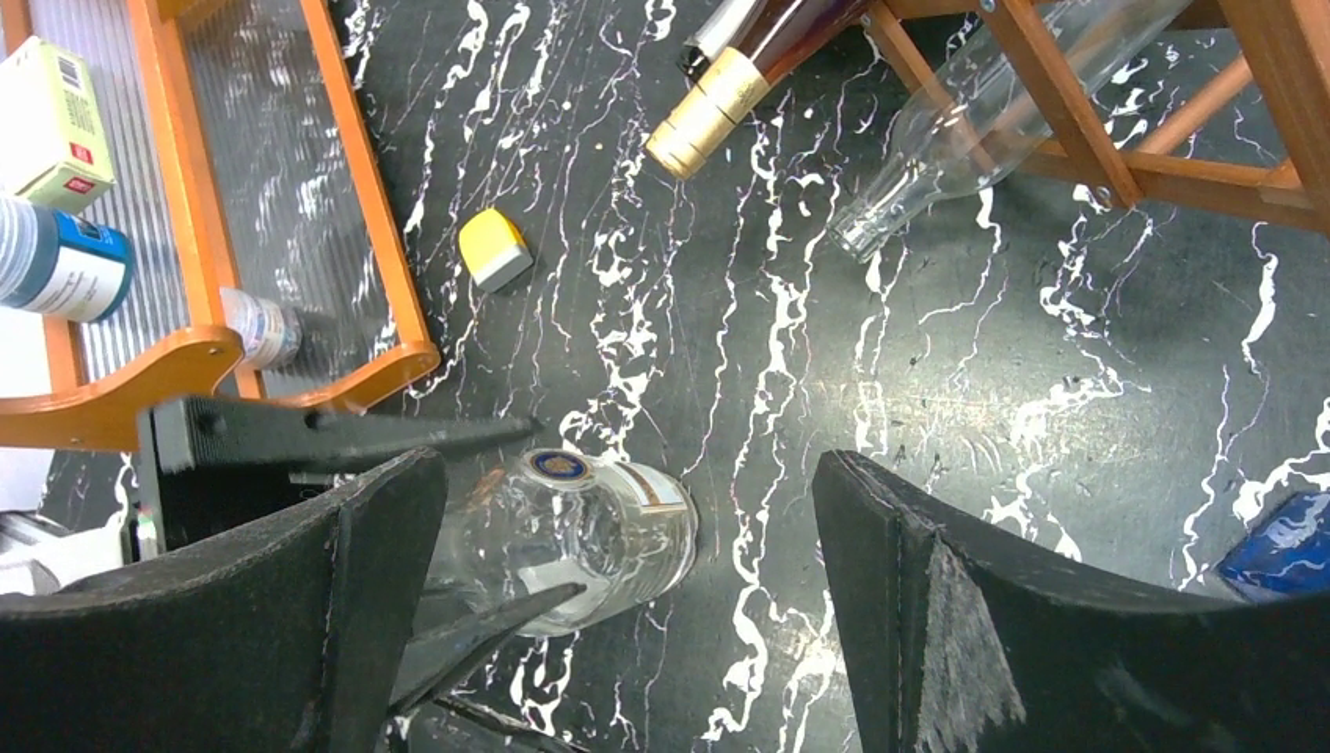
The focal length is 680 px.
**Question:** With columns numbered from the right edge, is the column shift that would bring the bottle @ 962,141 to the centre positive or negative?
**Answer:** Positive.

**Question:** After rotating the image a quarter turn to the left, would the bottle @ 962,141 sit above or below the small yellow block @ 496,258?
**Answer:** Above.

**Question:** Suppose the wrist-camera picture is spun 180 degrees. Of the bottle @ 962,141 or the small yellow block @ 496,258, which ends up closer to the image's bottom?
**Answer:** The bottle.

